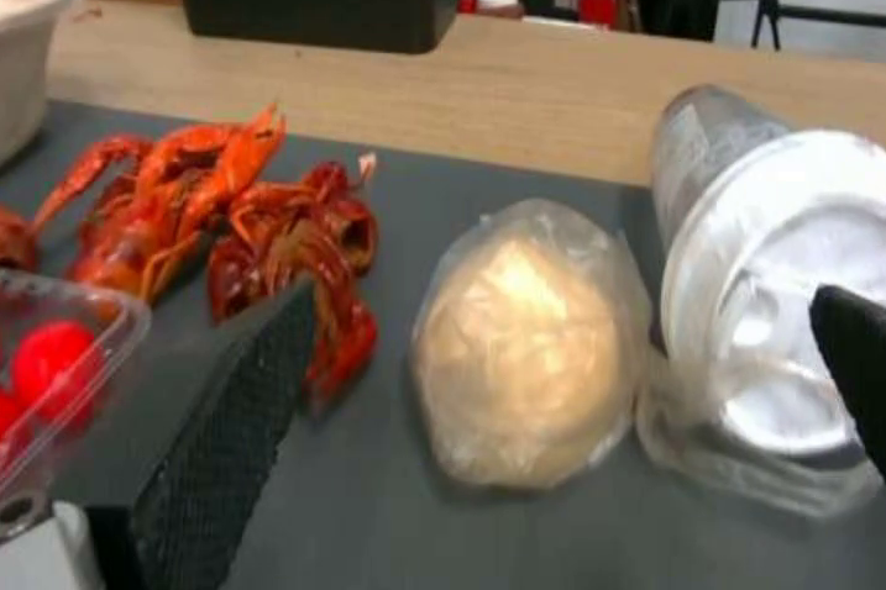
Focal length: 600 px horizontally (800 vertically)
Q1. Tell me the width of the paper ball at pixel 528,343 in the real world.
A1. 0.09 m.

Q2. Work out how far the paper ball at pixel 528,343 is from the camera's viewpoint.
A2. 0.20 m.

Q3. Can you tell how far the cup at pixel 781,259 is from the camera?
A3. 0.18 m.

